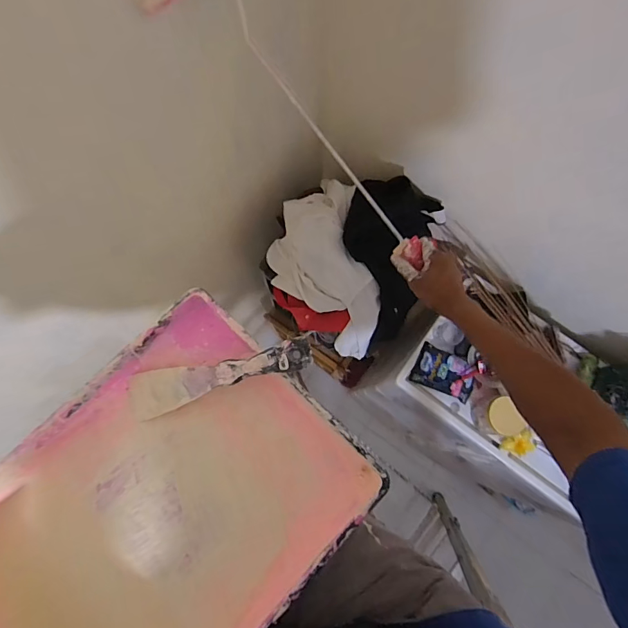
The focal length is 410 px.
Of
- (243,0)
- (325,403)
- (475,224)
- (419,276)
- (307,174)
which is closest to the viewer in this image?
(419,276)

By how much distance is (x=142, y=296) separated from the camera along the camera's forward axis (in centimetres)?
101.9

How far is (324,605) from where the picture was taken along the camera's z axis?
38.7cm

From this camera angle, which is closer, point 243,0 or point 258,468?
point 258,468

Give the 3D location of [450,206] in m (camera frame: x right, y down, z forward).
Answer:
(0.350, -0.276, 1.039)

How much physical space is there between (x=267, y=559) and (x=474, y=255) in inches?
35.68

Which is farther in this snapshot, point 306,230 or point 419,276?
point 306,230

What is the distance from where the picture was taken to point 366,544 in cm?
40.4

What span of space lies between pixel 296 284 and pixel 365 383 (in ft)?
4.148

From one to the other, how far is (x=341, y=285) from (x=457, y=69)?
0.491 m

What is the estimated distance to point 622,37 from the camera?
54.5cm

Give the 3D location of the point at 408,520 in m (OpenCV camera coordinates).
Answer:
(0.541, 1.188, 2.331)

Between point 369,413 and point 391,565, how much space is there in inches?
72.05

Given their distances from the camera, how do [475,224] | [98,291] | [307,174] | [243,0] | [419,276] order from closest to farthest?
[419,276] < [243,0] < [98,291] < [475,224] < [307,174]

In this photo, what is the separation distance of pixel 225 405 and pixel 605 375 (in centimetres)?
106.3

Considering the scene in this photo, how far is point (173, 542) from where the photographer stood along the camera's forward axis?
1.313 ft

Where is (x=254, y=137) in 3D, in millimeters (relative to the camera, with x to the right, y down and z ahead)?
(-132, -393, 903)

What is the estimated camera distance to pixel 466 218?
1.035m

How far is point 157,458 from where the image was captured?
0.419 metres

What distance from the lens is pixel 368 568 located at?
39.4 centimetres

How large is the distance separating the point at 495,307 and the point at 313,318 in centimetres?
46.1

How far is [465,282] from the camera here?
3.494 ft

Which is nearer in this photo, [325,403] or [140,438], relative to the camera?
[140,438]
